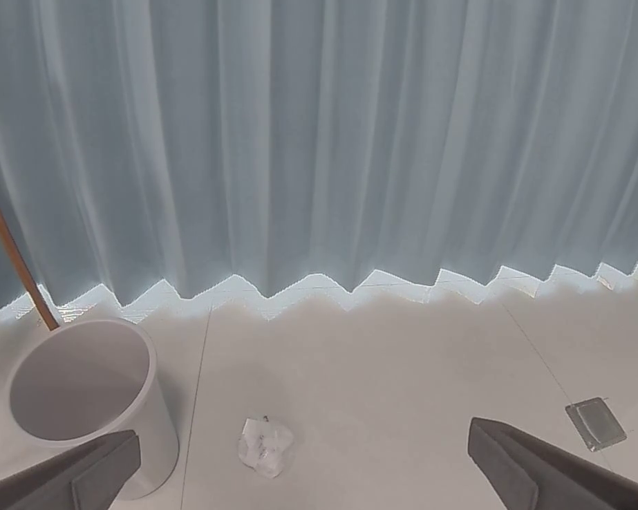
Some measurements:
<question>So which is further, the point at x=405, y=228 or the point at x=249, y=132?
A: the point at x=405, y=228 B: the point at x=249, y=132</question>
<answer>A</answer>
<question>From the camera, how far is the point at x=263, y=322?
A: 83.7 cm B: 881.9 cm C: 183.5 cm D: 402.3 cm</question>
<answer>A</answer>
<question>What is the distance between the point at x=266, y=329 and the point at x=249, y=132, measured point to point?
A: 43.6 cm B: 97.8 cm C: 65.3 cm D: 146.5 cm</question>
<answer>A</answer>
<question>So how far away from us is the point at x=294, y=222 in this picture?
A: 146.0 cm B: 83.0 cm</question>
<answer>B</answer>
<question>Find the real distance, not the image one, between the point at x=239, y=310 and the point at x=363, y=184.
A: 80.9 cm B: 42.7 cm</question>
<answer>B</answer>
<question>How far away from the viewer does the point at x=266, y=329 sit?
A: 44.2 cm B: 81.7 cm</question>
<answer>B</answer>
